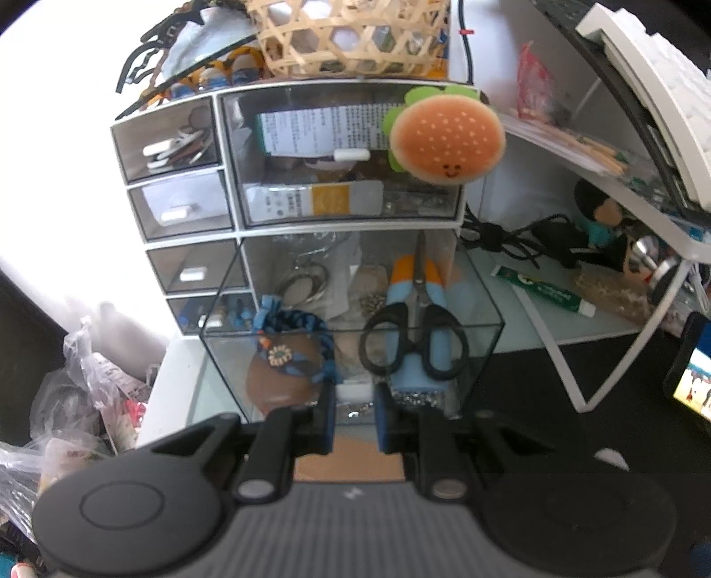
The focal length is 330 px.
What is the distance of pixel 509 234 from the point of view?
0.32 m

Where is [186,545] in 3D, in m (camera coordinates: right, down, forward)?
(-0.028, 0.039, 0.040)

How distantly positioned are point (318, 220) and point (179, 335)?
0.16 metres

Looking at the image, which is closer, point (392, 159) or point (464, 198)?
point (392, 159)

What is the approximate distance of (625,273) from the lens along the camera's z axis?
0.27 meters

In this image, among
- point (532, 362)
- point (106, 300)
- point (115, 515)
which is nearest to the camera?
point (115, 515)

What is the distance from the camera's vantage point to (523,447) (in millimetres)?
75

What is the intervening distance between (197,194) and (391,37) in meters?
0.14

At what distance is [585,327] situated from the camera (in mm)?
259

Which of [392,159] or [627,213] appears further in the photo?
[627,213]

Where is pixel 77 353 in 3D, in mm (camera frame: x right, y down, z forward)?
(-393, 57, 342)

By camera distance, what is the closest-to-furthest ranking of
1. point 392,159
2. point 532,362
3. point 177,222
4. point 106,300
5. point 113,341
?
point 392,159 → point 177,222 → point 532,362 → point 106,300 → point 113,341

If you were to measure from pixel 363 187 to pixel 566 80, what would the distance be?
0.781 feet

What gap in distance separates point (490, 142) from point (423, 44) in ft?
0.20

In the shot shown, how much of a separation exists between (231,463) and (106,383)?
428 mm

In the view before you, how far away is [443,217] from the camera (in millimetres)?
205

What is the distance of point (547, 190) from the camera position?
34.7cm

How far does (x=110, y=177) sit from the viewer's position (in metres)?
0.29

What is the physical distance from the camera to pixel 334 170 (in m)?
0.18

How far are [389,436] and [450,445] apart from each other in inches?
0.88

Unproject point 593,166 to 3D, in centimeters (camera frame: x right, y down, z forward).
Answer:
(14.7, -9.0, 14.5)

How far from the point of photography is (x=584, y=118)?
20.6 centimetres

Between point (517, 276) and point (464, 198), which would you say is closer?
point (464, 198)
